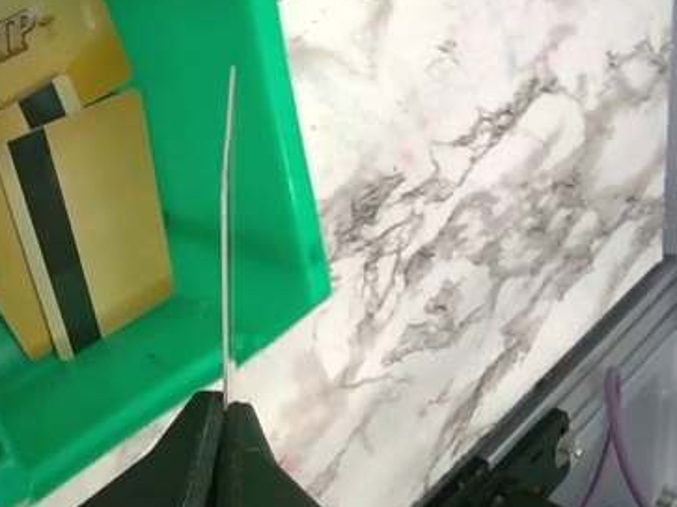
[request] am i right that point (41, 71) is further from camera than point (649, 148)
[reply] No.
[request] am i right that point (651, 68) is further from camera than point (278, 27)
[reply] Yes.
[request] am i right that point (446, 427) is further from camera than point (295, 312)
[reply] Yes.
